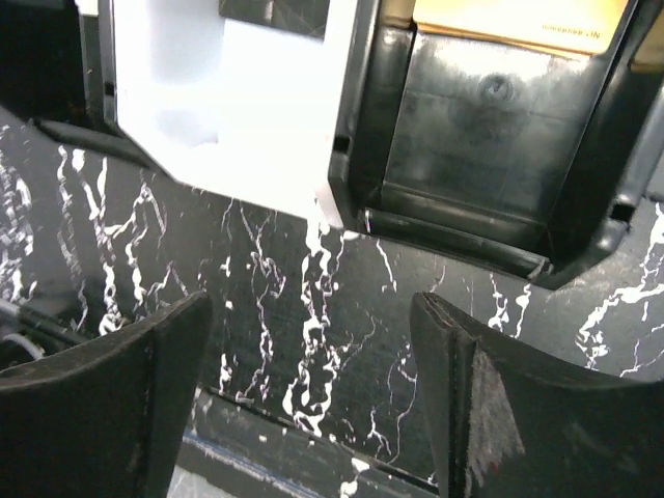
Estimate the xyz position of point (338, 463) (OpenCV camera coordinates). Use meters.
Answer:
(0.005, 0.184, 0.355)

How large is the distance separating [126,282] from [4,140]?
0.553 ft

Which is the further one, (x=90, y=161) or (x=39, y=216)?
(x=39, y=216)

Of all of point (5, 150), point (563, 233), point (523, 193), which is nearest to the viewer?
point (563, 233)

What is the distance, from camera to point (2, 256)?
42.6 cm

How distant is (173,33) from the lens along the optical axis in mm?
220

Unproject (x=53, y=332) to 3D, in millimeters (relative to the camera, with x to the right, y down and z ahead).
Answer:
(-303, 86, 439)

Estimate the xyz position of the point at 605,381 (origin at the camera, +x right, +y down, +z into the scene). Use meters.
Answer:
(0.042, 0.020, 0.062)

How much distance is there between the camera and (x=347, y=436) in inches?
13.32

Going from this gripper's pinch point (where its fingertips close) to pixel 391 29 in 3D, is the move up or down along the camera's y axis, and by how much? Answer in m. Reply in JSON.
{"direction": "up", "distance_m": 0.115}

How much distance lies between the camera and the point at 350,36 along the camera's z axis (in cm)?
16.2

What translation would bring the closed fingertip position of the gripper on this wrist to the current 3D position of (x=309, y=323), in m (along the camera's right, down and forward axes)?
(-0.010, 0.037, 0.164)

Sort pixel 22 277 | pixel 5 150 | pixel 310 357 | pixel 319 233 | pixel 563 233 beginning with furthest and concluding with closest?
1. pixel 22 277
2. pixel 5 150
3. pixel 310 357
4. pixel 319 233
5. pixel 563 233

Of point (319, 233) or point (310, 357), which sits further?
point (310, 357)

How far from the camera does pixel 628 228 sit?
0.494ft

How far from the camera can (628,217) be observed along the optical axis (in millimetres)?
149

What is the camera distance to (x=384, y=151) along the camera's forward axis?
23.3cm

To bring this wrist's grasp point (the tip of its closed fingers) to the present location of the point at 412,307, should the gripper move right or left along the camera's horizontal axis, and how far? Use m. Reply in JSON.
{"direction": "right", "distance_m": 0.036}

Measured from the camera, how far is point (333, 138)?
6.97 inches

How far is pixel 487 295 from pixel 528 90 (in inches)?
4.74

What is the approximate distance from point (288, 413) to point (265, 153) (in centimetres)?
22.0

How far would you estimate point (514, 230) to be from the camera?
23.8 centimetres

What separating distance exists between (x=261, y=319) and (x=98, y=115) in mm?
198

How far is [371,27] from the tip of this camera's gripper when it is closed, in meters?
0.107

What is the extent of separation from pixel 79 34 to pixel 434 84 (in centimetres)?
25.5

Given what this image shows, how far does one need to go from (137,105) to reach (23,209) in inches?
10.44
